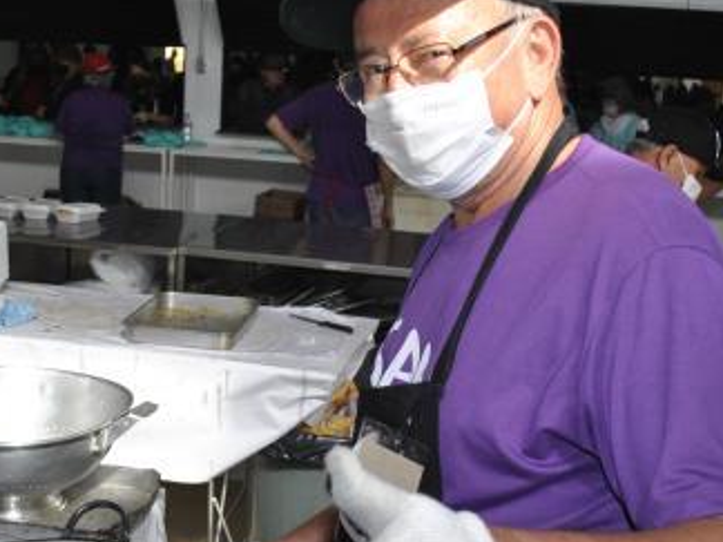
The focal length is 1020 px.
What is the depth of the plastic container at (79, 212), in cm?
515.6
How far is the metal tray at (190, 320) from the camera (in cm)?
296.4
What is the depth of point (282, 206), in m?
7.23
